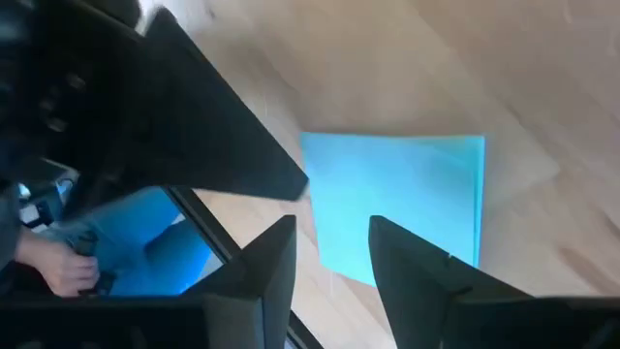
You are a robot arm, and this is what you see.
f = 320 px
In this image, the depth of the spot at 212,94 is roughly 10.6 cm.
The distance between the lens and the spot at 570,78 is 8.5 cm.
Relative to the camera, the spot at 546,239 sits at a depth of 10.5 cm.
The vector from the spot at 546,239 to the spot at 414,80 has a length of 7.0 cm.
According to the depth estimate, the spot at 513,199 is 10.5 cm from the camera.
